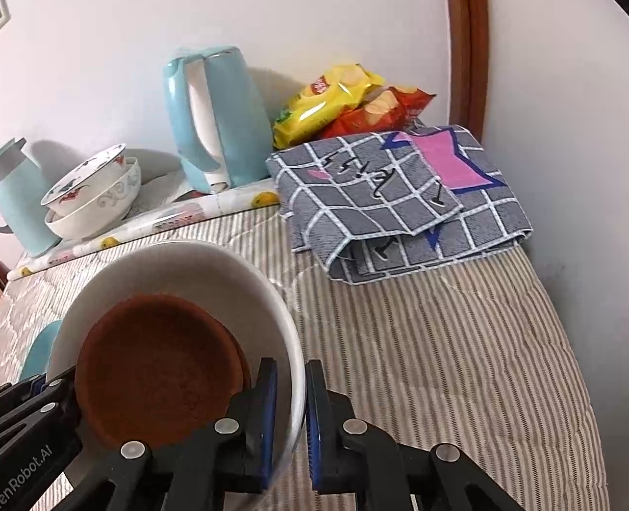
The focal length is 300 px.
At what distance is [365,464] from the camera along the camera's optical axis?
0.193 ft

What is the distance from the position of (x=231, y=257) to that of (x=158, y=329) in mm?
46

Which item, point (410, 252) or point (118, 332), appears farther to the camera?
point (410, 252)

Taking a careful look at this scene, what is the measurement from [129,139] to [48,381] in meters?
0.513

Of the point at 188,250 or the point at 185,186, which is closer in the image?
the point at 188,250

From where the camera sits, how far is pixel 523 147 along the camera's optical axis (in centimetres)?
38.1

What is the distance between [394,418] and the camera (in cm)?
19.8

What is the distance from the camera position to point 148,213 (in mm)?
391

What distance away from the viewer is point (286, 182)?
31.2 cm

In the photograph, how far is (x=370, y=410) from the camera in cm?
20.5

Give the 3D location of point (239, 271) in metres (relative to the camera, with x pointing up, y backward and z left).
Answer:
(-0.006, -0.113, 0.029)

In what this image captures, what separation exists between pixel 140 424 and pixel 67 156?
605 millimetres

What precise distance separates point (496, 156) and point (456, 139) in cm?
20.6

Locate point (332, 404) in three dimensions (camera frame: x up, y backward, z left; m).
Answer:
(-0.045, -0.084, -0.006)

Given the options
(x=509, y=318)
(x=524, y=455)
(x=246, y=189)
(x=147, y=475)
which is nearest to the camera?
(x=147, y=475)

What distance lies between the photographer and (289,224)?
1.064ft

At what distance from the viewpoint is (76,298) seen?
0.109 metres

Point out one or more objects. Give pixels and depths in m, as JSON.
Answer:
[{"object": "brown bowl", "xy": [157, 373], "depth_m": 0.112}]
